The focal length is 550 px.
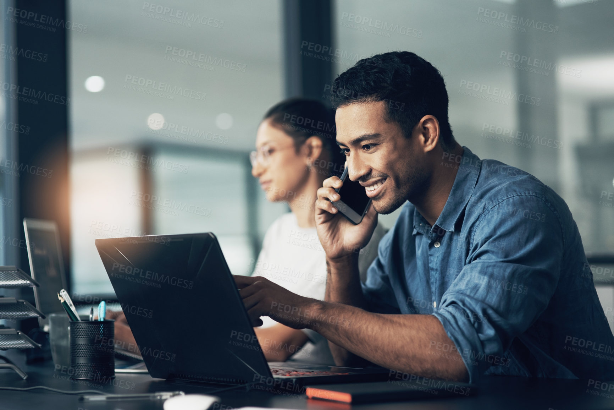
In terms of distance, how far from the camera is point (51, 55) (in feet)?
7.35

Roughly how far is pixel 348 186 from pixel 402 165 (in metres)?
0.22

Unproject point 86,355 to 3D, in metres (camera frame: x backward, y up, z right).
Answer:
(-1.14, -0.31, -0.45)

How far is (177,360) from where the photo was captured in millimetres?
1048

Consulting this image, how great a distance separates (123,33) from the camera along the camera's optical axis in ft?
8.39

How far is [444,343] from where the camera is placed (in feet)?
3.21

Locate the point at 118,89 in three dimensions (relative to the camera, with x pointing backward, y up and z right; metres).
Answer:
(-2.51, 0.52, -0.85)

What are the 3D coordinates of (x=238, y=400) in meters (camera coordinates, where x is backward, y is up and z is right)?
(-0.85, -0.30, -0.10)

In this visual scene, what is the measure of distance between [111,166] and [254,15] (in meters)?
1.18

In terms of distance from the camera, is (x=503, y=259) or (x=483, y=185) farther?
(x=483, y=185)

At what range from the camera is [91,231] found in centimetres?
233

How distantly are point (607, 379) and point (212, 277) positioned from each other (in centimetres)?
96

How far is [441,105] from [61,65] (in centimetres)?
161

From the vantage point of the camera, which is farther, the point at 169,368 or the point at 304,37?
the point at 304,37

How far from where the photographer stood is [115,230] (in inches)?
94.5

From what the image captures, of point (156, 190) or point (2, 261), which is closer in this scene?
point (2, 261)

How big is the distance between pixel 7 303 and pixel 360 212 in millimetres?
884

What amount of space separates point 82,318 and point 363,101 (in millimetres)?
889

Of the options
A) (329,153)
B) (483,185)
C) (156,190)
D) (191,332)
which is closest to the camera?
(191,332)

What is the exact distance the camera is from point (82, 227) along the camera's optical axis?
2311mm

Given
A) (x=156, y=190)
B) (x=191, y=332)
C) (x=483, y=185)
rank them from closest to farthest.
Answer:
(x=191, y=332) < (x=483, y=185) < (x=156, y=190)

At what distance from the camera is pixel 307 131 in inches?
80.7

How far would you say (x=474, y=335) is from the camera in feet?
3.22
